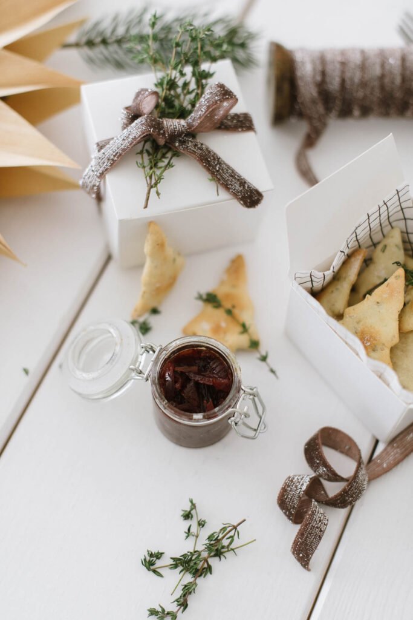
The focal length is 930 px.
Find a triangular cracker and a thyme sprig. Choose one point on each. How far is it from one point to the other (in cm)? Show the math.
Triangular cracker: at (219, 316), depth ≈ 61.4 cm
Thyme sprig: at (173, 88), depth ≈ 58.5 cm
Gap in the image plane ≈ 14.6 cm
Depth gap = 61.4 − 58.5 = 2.9 cm
Distance = √(gap in the image plane² + depth gap²) = √(14.6² + 2.9²) = 14.9 cm
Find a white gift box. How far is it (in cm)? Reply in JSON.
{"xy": [178, 184], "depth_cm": 57.9}
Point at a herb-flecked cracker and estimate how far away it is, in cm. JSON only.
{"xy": [156, 270], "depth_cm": 59.5}
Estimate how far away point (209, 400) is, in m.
0.546
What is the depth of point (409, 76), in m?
0.642
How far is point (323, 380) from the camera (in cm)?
61.0
